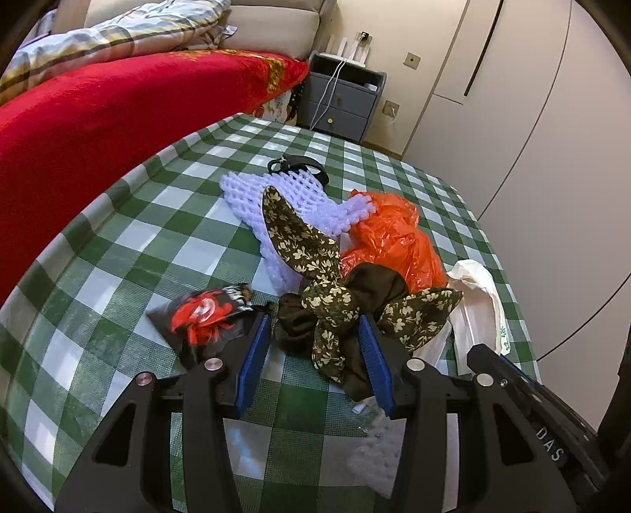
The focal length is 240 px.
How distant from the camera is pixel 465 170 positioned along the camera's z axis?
690 millimetres

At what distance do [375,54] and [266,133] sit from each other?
3.763ft

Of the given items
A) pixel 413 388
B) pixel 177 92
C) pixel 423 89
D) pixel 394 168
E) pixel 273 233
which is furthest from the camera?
pixel 423 89

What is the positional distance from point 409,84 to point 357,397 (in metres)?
1.493

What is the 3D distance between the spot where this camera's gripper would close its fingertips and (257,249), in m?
0.079

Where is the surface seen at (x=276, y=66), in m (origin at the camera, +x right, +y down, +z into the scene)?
(-0.120, -0.587, 0.569)

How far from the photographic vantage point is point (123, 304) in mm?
116

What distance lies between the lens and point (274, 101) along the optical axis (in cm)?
61.1

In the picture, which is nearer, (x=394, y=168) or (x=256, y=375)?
(x=256, y=375)

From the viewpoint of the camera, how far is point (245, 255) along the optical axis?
0.174 meters

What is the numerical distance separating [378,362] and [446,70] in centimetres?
145.3

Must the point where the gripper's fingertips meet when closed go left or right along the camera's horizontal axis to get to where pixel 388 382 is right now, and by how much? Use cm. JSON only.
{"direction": "right", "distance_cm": 2.4}

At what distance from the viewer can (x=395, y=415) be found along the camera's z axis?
0.201 feet

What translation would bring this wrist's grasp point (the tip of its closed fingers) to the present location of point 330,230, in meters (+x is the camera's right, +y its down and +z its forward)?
(0.009, -0.052, 0.020)

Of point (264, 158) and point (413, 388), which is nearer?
point (413, 388)

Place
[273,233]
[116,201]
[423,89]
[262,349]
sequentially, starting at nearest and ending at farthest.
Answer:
[262,349], [273,233], [116,201], [423,89]

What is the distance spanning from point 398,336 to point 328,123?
1.066 meters

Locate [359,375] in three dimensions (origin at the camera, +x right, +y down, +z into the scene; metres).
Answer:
(0.021, 0.056, 0.104)

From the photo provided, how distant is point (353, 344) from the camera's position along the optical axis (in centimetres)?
10.9

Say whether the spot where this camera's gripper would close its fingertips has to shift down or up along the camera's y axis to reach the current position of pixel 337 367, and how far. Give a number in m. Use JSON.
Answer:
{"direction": "down", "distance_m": 0.019}

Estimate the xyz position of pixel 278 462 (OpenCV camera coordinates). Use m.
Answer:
(-0.018, 0.102, 0.087)

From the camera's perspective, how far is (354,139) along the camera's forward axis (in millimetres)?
1012

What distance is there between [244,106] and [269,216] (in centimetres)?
43.5

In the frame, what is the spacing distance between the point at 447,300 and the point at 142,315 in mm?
171

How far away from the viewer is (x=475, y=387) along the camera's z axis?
0.060 m

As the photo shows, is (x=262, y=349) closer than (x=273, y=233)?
Yes

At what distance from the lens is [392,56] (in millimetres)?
941
